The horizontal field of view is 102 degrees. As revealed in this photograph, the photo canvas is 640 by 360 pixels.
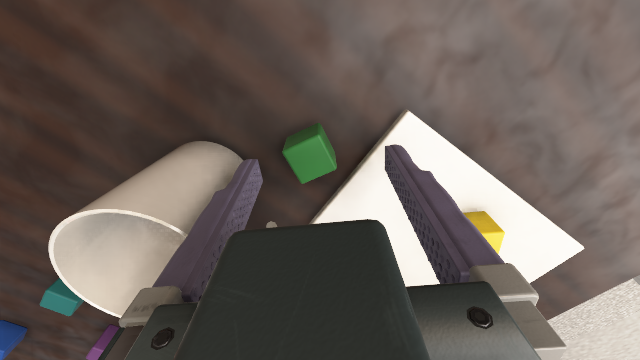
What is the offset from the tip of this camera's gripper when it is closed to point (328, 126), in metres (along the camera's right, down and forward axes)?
(0.005, -0.028, 0.020)

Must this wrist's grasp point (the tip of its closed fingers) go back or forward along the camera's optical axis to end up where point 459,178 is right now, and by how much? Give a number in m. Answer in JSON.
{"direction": "forward", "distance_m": 0.031}

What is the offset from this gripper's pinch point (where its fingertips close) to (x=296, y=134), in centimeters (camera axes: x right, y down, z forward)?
(-1.8, -2.2, 1.6)

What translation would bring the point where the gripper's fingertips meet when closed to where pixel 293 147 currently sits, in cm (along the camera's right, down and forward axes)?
(-1.8, -1.0, -0.2)

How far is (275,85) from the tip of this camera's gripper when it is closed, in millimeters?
62

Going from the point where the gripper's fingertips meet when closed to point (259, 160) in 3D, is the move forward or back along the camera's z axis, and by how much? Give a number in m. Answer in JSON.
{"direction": "forward", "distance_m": 0.033}

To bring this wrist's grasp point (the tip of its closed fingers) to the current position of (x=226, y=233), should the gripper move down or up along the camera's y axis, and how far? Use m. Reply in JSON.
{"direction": "down", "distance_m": 0.033}

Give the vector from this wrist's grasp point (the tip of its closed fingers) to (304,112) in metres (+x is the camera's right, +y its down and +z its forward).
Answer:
(-0.012, -0.037, 0.015)

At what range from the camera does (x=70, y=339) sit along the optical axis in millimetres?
319

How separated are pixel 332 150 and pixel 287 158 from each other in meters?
0.035

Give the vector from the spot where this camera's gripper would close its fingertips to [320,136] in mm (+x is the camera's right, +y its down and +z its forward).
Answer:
(-1, -17, -5)

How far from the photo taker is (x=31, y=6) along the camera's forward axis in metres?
0.153

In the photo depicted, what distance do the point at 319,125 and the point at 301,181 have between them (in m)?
0.041

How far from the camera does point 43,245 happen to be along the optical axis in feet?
0.802

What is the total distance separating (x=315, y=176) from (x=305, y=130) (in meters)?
0.034

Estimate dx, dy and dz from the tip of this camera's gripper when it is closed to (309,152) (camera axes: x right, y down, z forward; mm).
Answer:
(-8, -7, -1)

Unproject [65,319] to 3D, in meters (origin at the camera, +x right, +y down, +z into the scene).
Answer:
(-0.294, 0.161, 0.299)

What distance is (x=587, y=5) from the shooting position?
15.2cm

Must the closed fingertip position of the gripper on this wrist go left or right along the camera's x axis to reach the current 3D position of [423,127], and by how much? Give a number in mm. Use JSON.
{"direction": "right", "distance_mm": 71}

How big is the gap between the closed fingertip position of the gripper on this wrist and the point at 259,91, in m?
0.066
